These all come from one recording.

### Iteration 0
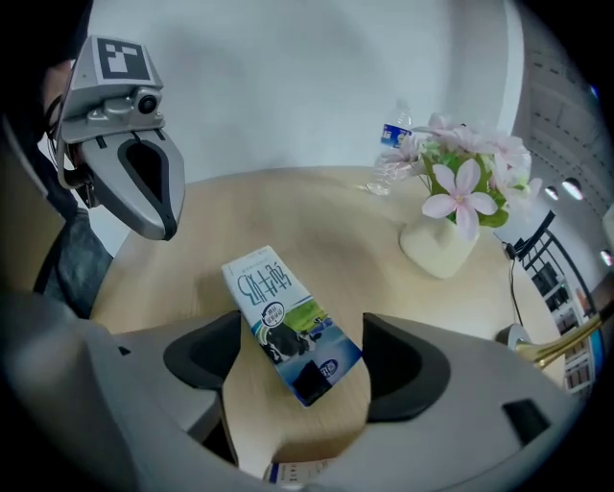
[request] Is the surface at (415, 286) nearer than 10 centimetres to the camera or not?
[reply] nope

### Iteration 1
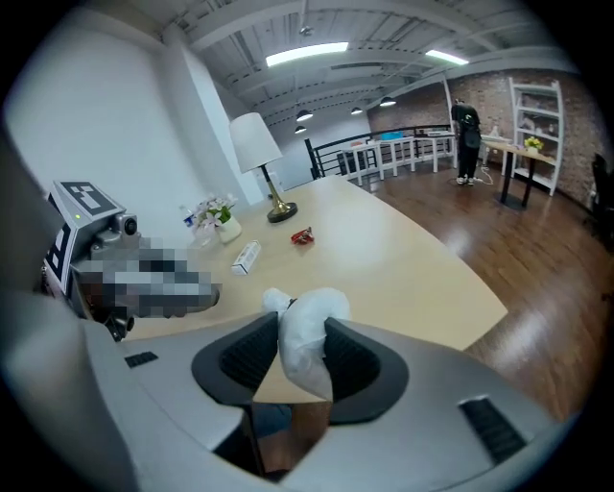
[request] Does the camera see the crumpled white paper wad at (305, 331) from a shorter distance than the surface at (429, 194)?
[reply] yep
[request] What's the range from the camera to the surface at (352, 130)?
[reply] 484.1 centimetres
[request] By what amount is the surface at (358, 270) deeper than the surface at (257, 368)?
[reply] 16.9 centimetres
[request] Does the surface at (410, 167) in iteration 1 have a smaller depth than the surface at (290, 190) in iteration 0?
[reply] nope
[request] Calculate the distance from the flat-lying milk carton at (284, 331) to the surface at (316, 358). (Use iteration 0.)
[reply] 3.5 centimetres
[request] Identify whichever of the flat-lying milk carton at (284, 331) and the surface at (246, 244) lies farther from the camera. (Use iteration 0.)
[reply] the surface at (246, 244)
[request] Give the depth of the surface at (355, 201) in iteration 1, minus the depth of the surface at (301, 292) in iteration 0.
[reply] 35.8 centimetres
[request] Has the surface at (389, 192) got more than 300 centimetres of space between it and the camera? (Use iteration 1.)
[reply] nope
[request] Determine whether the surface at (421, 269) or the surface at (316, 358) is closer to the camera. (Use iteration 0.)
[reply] the surface at (316, 358)
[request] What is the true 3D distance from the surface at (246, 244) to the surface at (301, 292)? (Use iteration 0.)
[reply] 12.2 centimetres
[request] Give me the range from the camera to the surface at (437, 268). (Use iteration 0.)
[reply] 15.3 centimetres
